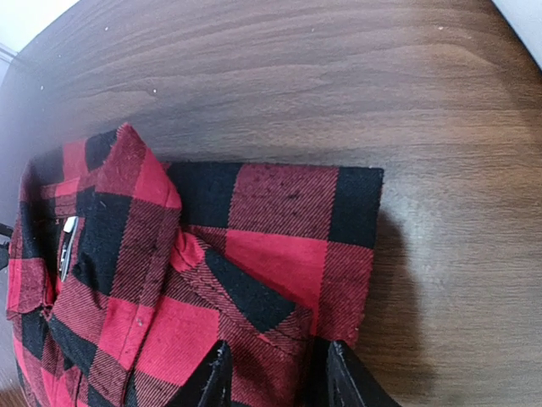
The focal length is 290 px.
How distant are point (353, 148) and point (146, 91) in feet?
0.483

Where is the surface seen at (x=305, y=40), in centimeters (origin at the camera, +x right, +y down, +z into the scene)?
(1.7, -8.9, 14.1)

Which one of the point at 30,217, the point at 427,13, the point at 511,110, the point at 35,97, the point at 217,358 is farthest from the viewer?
the point at 35,97

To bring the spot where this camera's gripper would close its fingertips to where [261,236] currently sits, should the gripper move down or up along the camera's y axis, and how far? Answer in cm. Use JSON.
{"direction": "up", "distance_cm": 4.2}

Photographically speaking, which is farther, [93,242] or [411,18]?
[411,18]

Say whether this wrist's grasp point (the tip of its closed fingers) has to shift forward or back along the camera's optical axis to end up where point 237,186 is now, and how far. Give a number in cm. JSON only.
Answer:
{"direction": "forward", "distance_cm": 2.0}

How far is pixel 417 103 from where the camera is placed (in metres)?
0.115

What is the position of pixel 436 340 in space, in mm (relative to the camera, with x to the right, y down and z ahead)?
(66, 57, 96)

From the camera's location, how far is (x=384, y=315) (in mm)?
106

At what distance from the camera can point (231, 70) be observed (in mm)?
154

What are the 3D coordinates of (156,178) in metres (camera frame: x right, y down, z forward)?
(-0.048, -0.009, 0.109)

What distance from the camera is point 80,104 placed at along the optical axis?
8.39 inches

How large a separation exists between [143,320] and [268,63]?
14.1cm

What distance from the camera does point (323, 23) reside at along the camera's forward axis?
13.9 centimetres

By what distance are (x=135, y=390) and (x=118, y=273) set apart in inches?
2.21

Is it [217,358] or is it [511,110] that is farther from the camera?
[511,110]

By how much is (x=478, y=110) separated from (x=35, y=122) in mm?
418

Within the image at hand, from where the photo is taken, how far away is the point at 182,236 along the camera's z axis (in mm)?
112

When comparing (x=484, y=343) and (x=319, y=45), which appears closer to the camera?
(x=484, y=343)

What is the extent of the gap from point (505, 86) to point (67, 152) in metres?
0.247

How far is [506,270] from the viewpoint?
90 mm

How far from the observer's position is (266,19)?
0.506 ft

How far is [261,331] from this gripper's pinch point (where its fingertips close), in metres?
0.011

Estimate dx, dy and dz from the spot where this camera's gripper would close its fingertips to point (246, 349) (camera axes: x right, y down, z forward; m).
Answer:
(-0.012, -0.001, 0.002)

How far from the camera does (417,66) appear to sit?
118 mm

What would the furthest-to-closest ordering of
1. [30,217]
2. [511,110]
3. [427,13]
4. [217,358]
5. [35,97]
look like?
[35,97] > [30,217] > [427,13] > [511,110] > [217,358]

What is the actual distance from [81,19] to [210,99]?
1.041 feet
